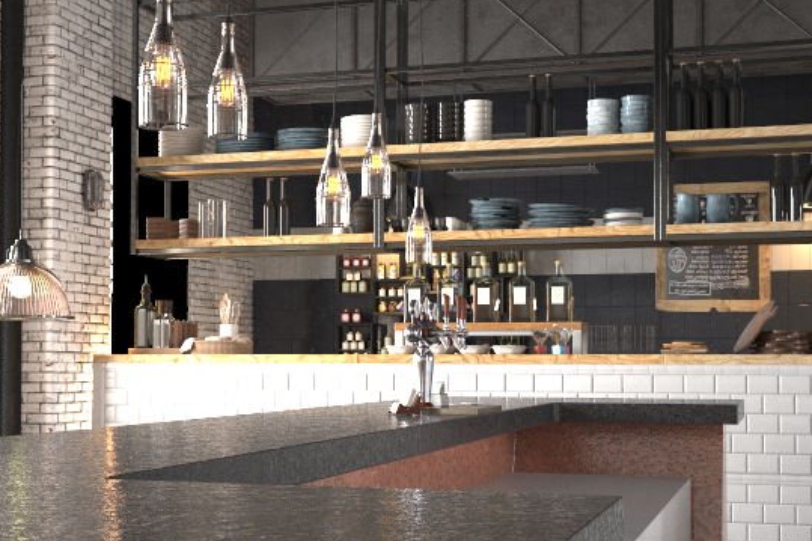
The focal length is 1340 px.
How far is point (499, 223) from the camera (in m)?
9.18
